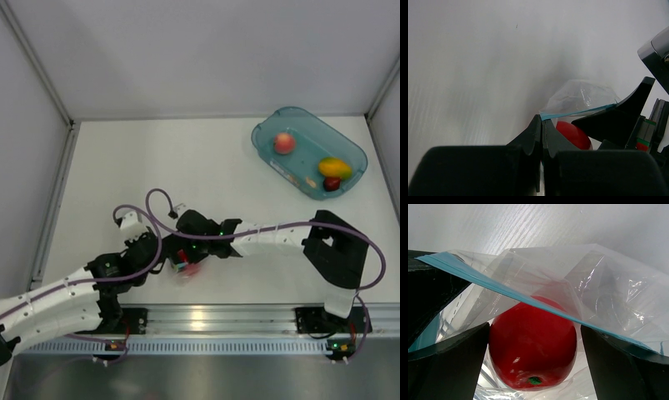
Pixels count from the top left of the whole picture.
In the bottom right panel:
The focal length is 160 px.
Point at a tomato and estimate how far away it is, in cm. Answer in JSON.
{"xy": [532, 347], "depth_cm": 10.9}
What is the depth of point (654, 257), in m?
0.131
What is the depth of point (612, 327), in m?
0.153
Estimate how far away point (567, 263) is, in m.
0.154
